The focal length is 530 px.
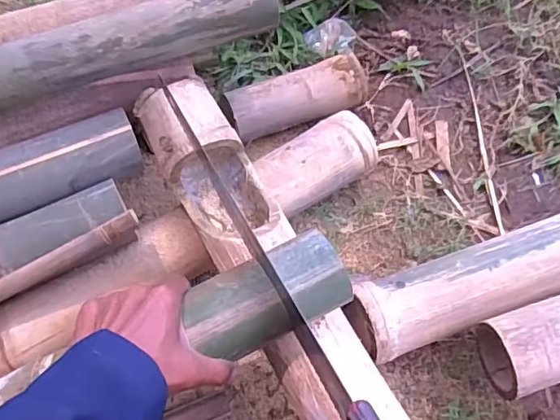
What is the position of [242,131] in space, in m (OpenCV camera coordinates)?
(-0.050, -0.106, 0.713)

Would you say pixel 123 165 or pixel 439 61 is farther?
pixel 439 61

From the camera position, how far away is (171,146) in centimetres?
54.6

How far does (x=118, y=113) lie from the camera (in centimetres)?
57.5

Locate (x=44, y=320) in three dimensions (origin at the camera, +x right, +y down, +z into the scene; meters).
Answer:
(-0.247, 0.115, 0.541)

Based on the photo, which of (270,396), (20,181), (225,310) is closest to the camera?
(225,310)

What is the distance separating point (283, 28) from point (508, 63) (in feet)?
1.148

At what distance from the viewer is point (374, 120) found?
2.662 ft

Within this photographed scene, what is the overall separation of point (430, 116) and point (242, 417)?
1.660 feet

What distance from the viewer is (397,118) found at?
809 millimetres

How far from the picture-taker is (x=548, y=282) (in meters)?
0.559

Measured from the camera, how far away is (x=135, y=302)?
40.6 cm

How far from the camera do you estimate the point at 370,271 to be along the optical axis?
70.4 centimetres

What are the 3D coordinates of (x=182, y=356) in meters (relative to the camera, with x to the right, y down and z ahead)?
(-0.074, 0.112, 0.399)

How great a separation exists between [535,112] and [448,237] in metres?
0.240

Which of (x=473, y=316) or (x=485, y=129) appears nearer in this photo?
(x=473, y=316)

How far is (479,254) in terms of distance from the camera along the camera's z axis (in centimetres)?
57.4

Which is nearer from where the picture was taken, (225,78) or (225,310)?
(225,310)

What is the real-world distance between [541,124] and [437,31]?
0.222 meters

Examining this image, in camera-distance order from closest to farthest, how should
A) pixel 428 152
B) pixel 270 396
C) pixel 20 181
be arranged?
1. pixel 20 181
2. pixel 270 396
3. pixel 428 152

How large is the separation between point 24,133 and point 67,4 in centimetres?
14.9

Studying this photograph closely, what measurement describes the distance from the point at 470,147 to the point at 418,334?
13.97 inches

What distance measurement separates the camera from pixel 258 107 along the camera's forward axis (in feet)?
2.343
